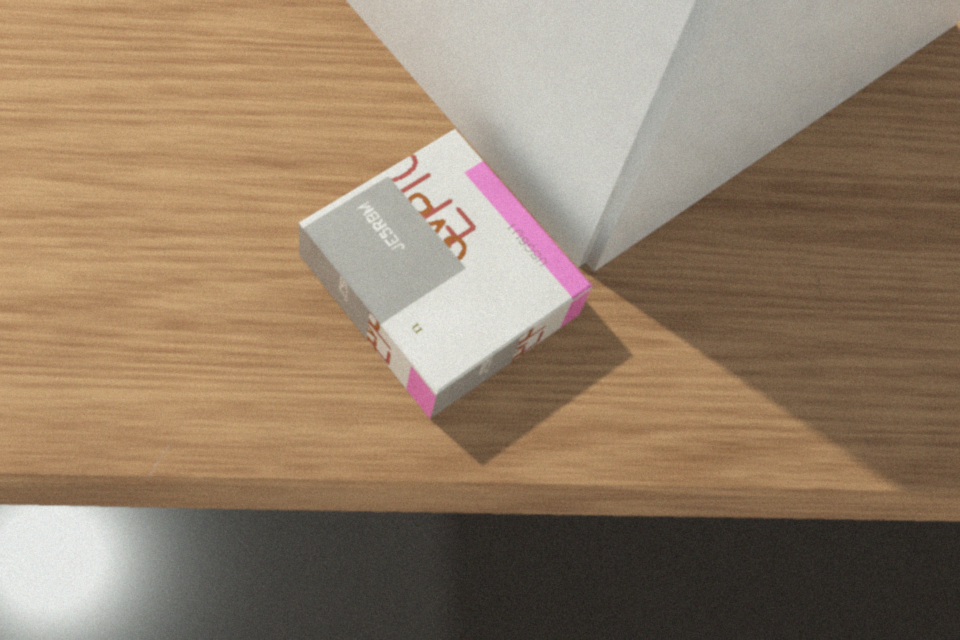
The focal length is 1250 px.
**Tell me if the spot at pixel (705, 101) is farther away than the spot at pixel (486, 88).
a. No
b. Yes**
a

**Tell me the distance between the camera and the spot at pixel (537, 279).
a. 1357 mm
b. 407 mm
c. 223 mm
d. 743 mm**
b

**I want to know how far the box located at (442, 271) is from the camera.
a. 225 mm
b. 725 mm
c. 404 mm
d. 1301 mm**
c

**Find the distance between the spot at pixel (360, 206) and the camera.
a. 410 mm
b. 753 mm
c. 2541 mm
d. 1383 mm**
a

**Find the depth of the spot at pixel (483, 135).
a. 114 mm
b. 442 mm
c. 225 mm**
b

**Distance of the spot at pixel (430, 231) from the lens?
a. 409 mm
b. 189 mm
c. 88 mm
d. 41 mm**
a

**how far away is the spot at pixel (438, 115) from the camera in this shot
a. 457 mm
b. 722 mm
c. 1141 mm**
a

